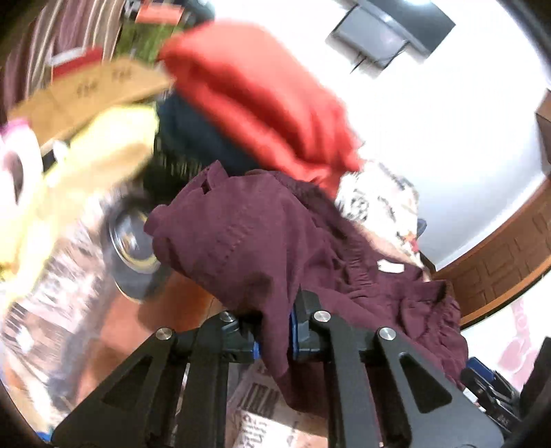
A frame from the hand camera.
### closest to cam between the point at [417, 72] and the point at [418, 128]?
The point at [417, 72]

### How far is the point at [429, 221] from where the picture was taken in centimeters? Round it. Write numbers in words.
One hundred fifty-four centimetres

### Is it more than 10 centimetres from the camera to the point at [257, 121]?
Yes

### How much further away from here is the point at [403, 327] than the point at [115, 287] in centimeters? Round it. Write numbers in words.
Five centimetres

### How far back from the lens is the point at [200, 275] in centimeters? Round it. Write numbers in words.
Eight centimetres

